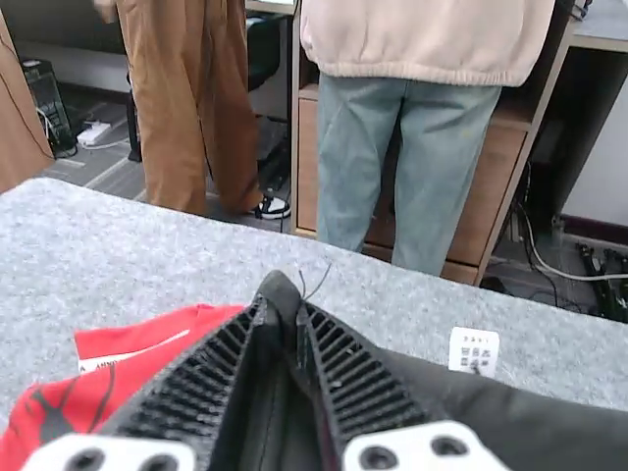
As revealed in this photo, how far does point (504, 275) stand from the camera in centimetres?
146.7

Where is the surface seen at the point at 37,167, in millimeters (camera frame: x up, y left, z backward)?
(271, 1136, -1917)

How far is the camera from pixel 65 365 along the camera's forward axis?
0.31 metres

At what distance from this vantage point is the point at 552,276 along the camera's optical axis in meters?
1.47

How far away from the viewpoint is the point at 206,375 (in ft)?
0.31

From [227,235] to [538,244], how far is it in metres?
1.48

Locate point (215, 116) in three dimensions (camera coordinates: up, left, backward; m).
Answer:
(0.348, 0.268, -1.358)

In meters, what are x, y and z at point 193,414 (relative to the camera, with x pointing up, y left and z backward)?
(-0.034, 0.020, -0.084)

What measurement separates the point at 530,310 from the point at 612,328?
6.2 cm

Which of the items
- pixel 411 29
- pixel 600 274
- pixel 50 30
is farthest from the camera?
pixel 50 30

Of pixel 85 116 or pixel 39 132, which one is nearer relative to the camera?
pixel 39 132

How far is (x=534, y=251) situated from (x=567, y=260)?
0.358 ft

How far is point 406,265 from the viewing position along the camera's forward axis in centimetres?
95.2

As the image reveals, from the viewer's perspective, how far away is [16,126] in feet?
5.84

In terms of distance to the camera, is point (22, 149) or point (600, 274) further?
point (22, 149)

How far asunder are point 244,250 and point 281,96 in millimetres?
1636

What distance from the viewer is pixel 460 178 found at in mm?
828

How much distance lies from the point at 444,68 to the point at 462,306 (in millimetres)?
461

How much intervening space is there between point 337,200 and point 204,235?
51.0 centimetres

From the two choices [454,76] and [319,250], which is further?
[454,76]

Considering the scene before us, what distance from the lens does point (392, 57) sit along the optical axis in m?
0.70

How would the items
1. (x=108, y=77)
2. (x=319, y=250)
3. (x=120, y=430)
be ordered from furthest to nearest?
(x=108, y=77) → (x=319, y=250) → (x=120, y=430)

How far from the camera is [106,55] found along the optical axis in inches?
85.05
